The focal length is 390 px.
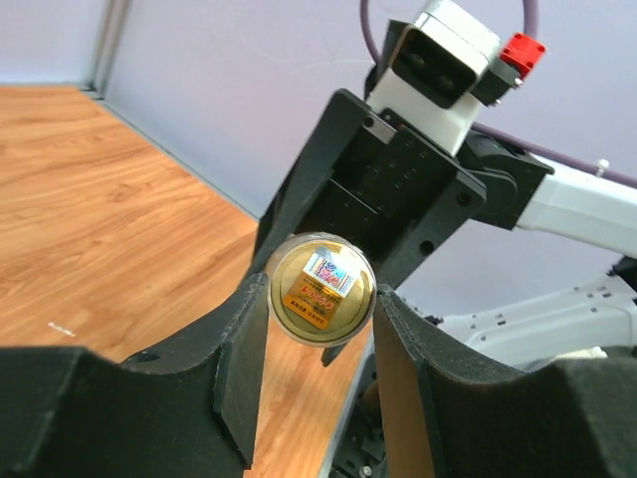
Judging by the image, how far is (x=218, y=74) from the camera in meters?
0.725

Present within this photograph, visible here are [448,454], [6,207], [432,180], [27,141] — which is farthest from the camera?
[27,141]

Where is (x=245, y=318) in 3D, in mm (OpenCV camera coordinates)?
(-21, 20, 103)

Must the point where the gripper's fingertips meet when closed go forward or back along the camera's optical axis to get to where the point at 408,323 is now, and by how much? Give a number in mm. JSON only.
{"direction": "back", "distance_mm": 47}

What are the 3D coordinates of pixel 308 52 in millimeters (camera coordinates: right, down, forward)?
(-29, -327, 664)

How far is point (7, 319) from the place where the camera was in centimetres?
35.5

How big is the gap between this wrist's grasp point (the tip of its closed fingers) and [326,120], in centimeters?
10.0

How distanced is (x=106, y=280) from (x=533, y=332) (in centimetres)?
46.7

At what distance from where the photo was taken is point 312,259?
136 millimetres

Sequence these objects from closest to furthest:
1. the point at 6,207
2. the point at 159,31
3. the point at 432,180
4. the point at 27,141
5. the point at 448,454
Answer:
the point at 448,454 < the point at 432,180 < the point at 6,207 < the point at 27,141 < the point at 159,31

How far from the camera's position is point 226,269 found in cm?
56.8

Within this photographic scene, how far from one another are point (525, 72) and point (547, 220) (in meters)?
0.158

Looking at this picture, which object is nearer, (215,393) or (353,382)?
(215,393)

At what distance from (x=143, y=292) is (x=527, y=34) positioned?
0.445 meters

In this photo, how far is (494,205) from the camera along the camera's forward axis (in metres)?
0.291

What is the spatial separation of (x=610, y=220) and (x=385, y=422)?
30.3 cm

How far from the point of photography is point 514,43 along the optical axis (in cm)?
19.5

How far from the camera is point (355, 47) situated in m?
0.639

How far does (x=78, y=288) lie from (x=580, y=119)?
27.80 inches

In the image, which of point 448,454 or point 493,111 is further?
point 493,111

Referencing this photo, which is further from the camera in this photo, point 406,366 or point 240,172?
point 240,172

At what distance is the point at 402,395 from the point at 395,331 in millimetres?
16

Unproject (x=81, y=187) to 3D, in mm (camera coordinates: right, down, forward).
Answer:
(-338, -76, 534)

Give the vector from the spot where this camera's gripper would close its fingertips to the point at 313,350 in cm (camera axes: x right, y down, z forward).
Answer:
(-1.5, 13.0, 38.8)

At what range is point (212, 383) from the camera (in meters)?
0.074

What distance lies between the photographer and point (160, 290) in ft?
1.558

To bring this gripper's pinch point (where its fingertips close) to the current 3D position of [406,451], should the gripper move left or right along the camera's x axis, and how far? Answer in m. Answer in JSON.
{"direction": "right", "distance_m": 0.020}
